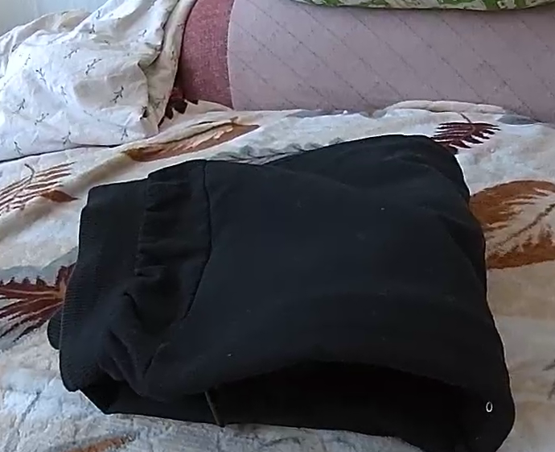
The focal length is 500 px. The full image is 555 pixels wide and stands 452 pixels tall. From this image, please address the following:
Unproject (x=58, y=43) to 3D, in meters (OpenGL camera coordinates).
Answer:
(-0.313, 0.266, -0.616)

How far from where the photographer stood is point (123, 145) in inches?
22.62

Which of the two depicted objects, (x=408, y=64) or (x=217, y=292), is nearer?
(x=217, y=292)

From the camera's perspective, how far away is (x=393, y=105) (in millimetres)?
571

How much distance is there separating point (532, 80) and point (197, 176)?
0.433 m

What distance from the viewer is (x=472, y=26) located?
0.514 m

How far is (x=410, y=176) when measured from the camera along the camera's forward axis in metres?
0.244

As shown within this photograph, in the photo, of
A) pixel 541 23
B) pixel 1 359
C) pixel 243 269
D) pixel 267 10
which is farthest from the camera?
pixel 267 10

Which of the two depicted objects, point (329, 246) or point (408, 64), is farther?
point (408, 64)

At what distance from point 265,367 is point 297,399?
3.8 cm

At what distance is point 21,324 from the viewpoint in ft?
0.931

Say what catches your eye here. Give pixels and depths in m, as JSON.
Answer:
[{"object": "black pants", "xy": [282, 297], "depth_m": 0.170}, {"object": "headboard", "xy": [475, 55], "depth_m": 0.524}]

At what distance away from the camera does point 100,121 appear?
0.583 metres

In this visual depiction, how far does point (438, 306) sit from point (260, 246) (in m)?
0.084

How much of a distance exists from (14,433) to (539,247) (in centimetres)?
31.3

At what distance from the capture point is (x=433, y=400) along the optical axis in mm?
161

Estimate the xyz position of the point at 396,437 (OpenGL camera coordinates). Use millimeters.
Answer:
(42, -77, -164)

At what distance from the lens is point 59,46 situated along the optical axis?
1.995 feet
